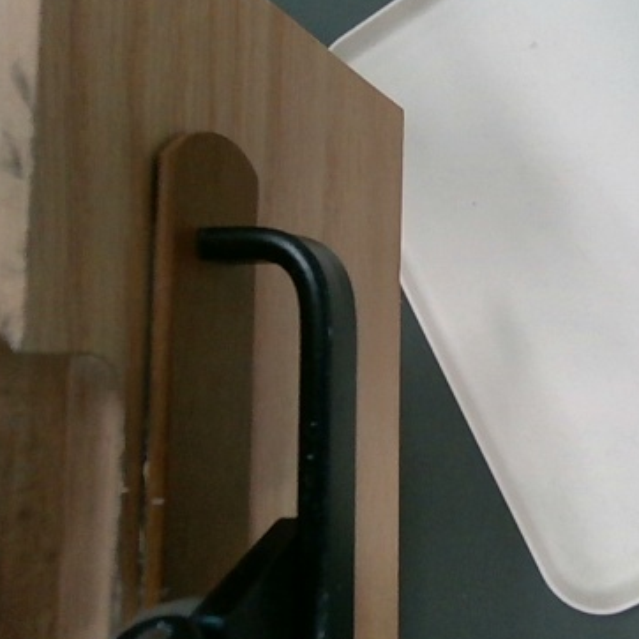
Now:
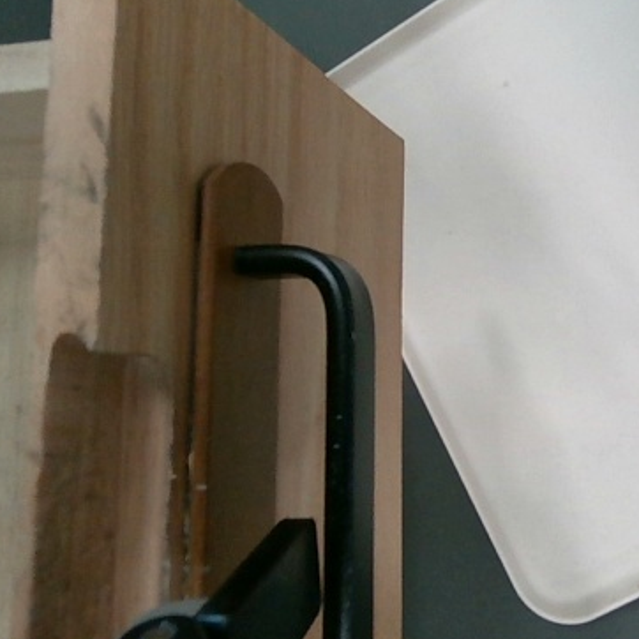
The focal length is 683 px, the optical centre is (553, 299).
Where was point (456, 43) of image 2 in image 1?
[479, 2]
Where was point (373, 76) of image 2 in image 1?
[387, 41]
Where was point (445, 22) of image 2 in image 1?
out of view
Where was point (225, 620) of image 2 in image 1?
on the gripper
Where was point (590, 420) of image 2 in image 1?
[622, 403]
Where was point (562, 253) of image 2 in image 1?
[592, 226]
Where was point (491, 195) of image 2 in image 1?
[517, 164]
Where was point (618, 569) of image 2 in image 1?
out of view
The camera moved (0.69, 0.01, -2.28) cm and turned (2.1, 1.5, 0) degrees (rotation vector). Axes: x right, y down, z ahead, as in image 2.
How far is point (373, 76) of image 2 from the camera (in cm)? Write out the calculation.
In image 1: (387, 41)
Lens distortion: small
Without the rotation = (387, 41) rotated by (-2.1, -1.5, 0) degrees = (370, 68)
Shift in y = 68 − 76 = -8 px, too small to triangulate
Depth ≈ 45.9 cm
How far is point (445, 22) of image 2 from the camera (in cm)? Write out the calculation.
In image 1: out of view, so can't triangulate
Depth ≈ 45.1 cm
